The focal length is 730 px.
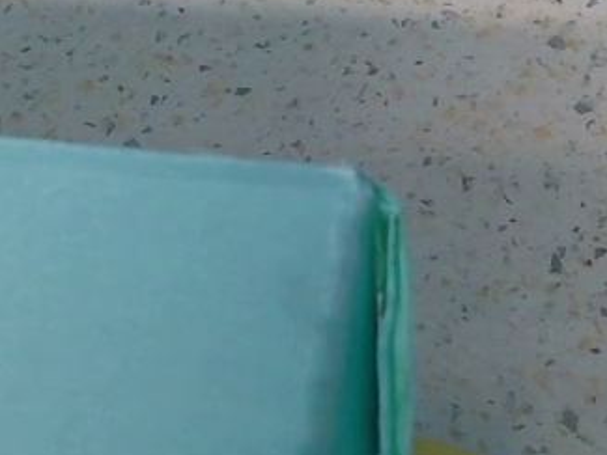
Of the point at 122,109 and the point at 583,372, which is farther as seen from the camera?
the point at 122,109

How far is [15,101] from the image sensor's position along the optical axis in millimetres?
182

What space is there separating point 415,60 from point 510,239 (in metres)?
0.048

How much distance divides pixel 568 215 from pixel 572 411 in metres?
0.040

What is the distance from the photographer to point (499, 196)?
6.06 inches

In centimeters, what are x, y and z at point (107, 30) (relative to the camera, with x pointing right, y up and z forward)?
(-4.8, 4.9, 18.4)

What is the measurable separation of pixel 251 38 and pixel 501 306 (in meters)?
0.087

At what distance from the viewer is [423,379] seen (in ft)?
0.476

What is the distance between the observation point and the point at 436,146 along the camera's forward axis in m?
0.160

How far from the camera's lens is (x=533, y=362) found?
142 mm

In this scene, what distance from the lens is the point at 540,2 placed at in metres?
0.167

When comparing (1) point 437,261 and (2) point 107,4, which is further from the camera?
(2) point 107,4

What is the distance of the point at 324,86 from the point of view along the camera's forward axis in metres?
0.169

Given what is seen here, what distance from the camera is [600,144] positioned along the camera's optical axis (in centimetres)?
15.4

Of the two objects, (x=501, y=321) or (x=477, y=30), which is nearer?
(x=501, y=321)

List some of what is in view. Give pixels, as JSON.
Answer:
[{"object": "teal sheet", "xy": [40, 386]}]

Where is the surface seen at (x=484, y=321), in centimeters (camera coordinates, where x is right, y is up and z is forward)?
(3.7, -1.9, 14.6)
